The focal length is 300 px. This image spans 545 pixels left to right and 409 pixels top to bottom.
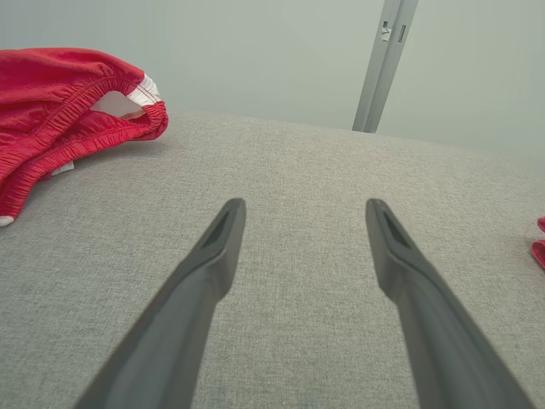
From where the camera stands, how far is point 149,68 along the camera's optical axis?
27.83 inches

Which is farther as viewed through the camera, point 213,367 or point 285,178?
point 285,178

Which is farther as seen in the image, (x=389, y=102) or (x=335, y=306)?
(x=389, y=102)

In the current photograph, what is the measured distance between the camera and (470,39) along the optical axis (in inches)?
24.48

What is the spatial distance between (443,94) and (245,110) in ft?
1.619

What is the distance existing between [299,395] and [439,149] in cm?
40.0

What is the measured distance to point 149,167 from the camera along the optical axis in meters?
0.307

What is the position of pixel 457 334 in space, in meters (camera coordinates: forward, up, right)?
(0.059, -0.027, 0.038)

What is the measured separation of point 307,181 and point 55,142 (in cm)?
23.9

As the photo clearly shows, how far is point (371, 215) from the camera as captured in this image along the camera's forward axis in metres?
0.096

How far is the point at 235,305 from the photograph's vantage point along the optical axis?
200 mm

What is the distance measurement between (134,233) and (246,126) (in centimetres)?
22.9

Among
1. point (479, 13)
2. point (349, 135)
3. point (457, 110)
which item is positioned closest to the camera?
point (349, 135)

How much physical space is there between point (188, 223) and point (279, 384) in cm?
13.7

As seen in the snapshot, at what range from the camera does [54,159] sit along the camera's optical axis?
0.277 m

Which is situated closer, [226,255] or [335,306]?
[226,255]

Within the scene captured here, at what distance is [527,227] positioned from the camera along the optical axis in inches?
11.12

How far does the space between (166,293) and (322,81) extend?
71.3cm

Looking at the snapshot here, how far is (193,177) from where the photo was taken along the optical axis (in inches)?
11.81

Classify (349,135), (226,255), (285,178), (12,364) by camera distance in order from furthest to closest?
(349,135) > (285,178) > (12,364) > (226,255)

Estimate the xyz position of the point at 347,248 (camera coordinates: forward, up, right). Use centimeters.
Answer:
(24.2, -3.5, 6.1)

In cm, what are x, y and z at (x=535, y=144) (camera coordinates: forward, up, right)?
(75.0, 16.3, 72.3)

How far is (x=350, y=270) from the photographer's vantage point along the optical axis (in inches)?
8.90
